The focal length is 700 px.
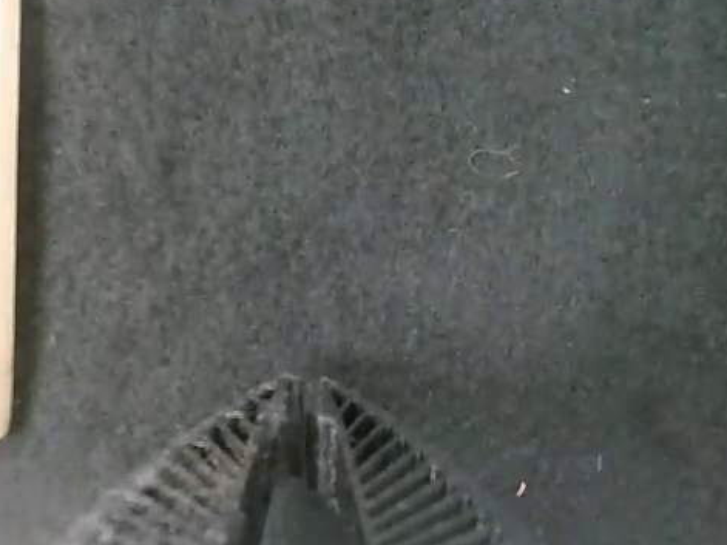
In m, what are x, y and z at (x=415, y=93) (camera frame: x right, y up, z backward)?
(0.011, 0.036, -0.144)

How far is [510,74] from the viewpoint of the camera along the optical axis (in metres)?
0.145

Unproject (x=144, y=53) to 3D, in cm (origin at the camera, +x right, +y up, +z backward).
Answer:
(-4.4, 4.4, -14.1)

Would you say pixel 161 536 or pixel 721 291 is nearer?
pixel 161 536

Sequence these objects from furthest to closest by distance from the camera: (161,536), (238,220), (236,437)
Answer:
1. (238,220)
2. (236,437)
3. (161,536)

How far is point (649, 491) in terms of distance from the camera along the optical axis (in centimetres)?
14.4

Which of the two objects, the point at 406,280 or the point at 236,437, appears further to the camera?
the point at 406,280

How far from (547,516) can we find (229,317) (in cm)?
7.6

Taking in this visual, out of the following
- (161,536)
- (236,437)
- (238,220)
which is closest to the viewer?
(161,536)

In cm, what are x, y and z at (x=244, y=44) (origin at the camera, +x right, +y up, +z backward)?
(-2.4, 4.6, -14.2)

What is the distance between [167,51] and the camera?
141 mm

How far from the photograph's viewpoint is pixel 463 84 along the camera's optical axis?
0.473ft

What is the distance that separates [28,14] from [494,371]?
0.118 m

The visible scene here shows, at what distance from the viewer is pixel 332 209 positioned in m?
0.142

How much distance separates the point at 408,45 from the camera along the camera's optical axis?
0.144m

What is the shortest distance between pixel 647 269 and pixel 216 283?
3.45 inches

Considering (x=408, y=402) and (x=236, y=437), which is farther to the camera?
(x=408, y=402)

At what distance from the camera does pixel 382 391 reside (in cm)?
14.1

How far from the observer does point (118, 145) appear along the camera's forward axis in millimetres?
140

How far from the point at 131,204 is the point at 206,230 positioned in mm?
16

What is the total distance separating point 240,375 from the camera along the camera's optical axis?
139 millimetres

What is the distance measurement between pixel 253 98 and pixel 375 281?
4.4 centimetres
